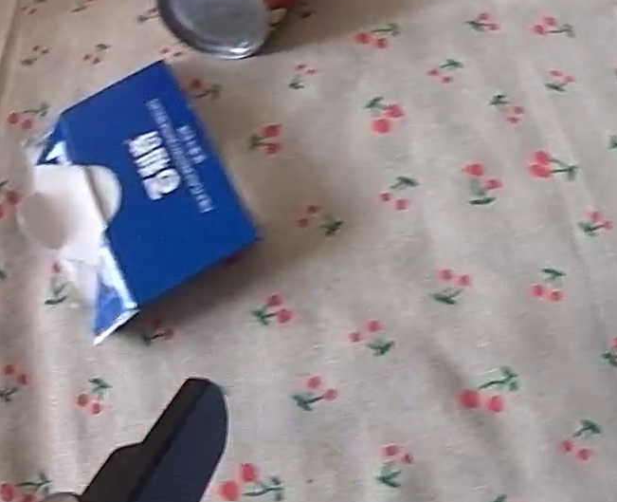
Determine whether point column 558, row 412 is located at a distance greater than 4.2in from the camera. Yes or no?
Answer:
Yes
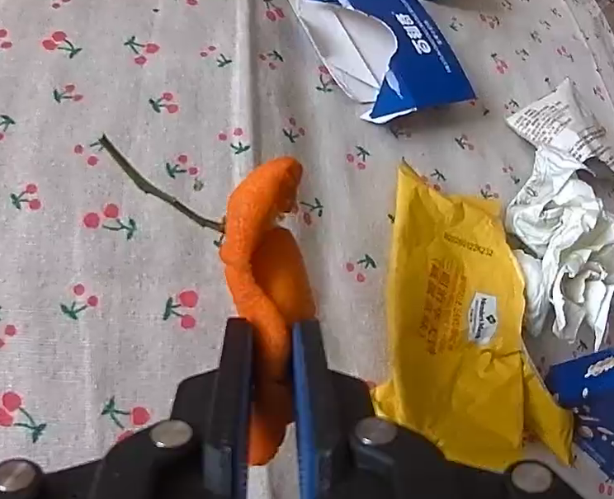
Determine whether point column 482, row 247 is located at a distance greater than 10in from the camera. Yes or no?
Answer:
No
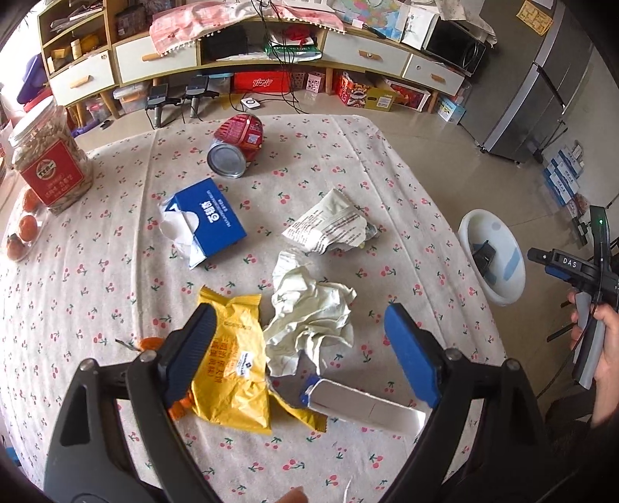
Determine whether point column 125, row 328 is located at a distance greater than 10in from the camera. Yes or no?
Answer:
No
